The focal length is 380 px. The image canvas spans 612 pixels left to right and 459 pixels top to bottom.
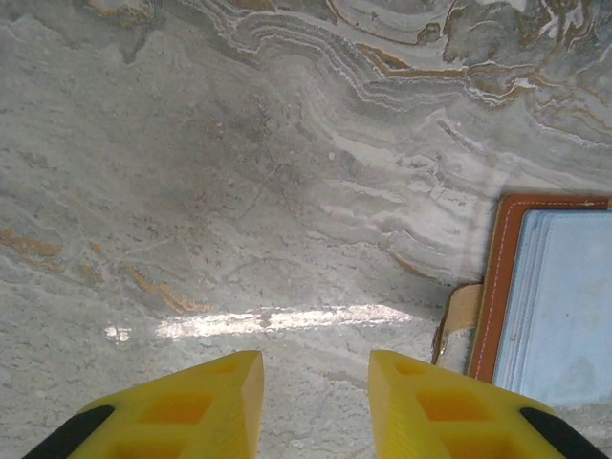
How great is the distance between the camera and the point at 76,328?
0.133m

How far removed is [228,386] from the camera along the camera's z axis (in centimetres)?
7.0

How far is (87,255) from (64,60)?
0.204 ft

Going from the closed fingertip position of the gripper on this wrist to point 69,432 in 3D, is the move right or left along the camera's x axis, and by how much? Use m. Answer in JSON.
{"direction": "left", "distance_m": 0.038}

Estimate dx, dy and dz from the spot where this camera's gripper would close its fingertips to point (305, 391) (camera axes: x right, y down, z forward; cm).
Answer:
(-0.4, 3.5, 6.9)

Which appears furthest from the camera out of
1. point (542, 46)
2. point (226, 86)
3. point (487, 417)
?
point (542, 46)

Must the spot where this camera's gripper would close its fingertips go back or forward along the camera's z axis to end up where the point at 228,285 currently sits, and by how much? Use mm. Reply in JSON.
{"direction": "forward", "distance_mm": 49}

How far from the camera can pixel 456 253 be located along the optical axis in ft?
0.532

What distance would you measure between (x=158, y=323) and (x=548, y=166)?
0.570ft

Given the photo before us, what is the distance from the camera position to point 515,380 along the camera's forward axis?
0.572ft

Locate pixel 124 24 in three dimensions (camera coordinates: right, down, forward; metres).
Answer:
(-0.057, -0.063, 0.114)

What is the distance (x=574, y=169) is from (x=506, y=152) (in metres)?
0.038

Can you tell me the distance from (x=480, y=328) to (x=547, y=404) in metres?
0.058

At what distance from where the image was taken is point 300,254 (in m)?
0.146

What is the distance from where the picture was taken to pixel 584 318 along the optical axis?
6.79 inches

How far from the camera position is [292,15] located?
4.88 inches

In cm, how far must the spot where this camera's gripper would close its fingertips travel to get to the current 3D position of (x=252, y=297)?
5.9

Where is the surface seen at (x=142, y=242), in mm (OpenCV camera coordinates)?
(-59, 4, 131)

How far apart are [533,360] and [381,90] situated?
0.141 meters

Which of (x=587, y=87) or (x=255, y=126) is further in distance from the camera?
(x=587, y=87)

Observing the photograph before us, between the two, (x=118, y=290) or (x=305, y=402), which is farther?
(x=305, y=402)

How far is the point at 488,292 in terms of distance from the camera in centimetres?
16.6

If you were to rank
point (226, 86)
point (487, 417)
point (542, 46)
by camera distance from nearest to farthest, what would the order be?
1. point (487, 417)
2. point (226, 86)
3. point (542, 46)

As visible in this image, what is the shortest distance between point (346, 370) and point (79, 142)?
5.31 inches

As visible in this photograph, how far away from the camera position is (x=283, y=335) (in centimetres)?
15.3

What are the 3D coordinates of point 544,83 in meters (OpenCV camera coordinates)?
(0.095, -0.060, 0.151)

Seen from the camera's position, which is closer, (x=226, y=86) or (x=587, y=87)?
(x=226, y=86)
